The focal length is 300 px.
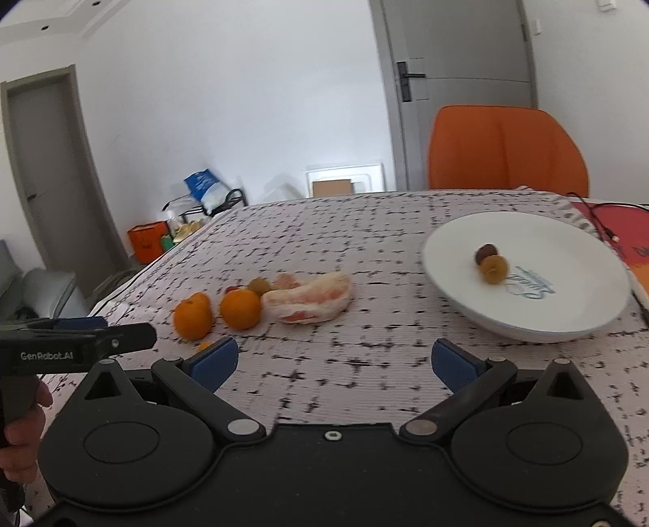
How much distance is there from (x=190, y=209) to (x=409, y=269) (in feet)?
6.559

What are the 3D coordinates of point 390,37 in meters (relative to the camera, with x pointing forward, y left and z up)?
(1.256, -0.303, 1.238)

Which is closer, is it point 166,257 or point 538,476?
point 538,476

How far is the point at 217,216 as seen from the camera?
607 millimetres

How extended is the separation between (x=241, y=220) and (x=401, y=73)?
136.4cm

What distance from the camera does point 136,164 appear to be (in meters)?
2.010

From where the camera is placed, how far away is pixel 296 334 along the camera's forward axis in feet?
0.833

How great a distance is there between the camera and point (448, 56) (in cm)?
123.8

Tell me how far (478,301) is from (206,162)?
2099 mm

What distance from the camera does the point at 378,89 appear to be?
4.731 feet

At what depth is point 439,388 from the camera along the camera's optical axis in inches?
7.10

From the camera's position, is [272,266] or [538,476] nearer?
[538,476]

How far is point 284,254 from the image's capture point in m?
0.378

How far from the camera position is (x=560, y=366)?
0.069 metres

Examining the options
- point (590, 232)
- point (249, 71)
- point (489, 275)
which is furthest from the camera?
point (249, 71)

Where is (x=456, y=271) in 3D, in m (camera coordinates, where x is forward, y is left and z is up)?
(0.270, -0.116, -0.003)

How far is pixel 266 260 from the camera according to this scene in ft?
1.228

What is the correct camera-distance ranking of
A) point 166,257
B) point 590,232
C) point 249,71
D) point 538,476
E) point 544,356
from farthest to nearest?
point 249,71
point 166,257
point 590,232
point 544,356
point 538,476

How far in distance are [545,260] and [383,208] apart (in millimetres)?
259

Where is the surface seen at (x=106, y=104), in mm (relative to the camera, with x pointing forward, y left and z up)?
(1753, 1938, 1396)

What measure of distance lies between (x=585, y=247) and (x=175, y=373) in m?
0.351

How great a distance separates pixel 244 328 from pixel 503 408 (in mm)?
242

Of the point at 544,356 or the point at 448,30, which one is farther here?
the point at 448,30
